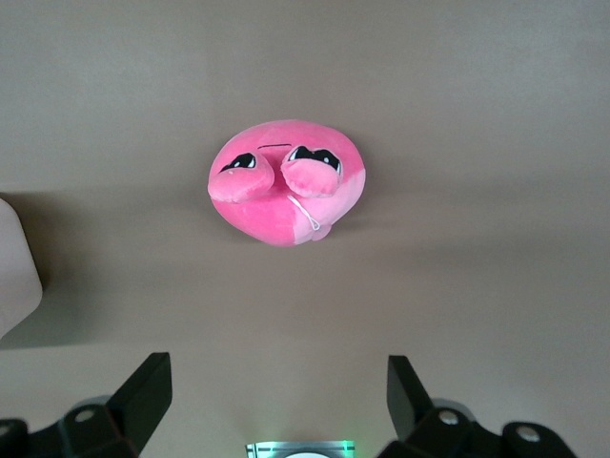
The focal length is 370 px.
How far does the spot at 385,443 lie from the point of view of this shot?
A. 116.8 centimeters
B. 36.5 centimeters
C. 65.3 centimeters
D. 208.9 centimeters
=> C
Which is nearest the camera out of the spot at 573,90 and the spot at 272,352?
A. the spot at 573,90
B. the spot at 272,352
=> A
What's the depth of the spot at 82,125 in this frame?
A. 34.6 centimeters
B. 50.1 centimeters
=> B
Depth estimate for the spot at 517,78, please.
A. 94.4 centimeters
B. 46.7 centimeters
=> B
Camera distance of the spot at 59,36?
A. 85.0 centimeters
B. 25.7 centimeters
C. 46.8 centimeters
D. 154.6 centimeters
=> C
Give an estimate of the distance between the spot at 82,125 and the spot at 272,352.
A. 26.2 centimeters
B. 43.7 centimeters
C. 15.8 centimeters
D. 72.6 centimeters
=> B
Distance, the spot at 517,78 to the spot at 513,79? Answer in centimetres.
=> 0.5 centimeters
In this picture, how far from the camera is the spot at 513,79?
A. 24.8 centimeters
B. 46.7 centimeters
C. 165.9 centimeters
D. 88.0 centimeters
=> B
